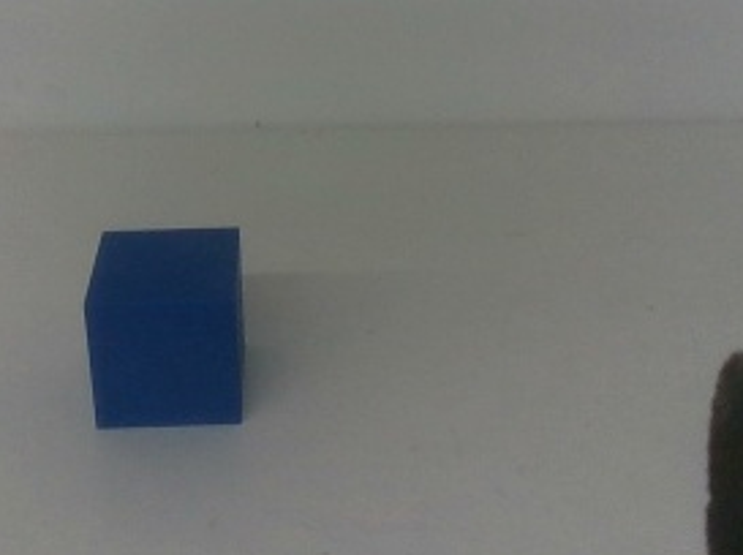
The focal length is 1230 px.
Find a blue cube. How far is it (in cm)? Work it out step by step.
Location: (164, 314)
Endpoints: (163, 232), (163, 425)
Size in the image = 425 - 232 = 193 px
Actual size ~ 6.8 cm
Distance = focal length * actual size / size in the image = 1230 * 6.8 / 193 = 43.3 cm
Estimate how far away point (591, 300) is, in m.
0.49
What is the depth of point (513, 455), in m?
0.41
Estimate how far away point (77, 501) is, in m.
0.40
